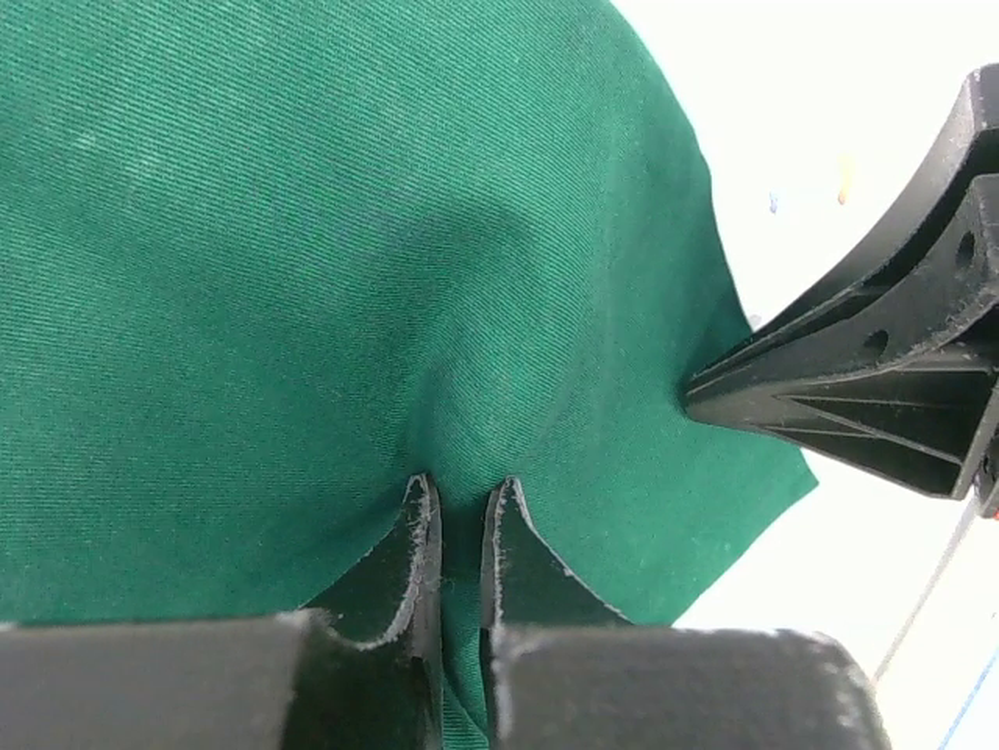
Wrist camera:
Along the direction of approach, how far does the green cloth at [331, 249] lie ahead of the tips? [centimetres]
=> Roughly 1.6 centimetres.
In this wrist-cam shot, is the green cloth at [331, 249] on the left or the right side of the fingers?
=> Pretty sure it's left.
